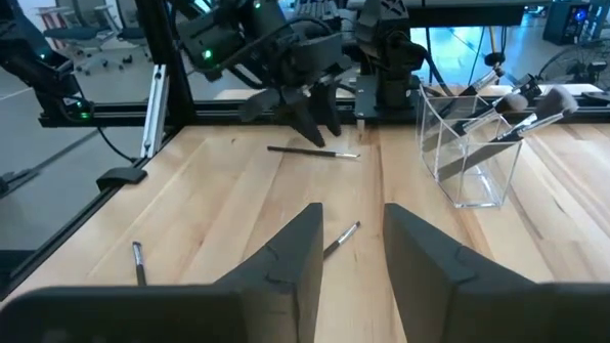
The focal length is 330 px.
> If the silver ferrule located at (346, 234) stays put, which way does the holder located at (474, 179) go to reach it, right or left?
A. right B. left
B
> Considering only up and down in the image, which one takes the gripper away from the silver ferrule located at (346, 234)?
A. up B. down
A
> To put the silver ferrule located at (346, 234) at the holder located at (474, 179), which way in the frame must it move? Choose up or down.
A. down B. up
B
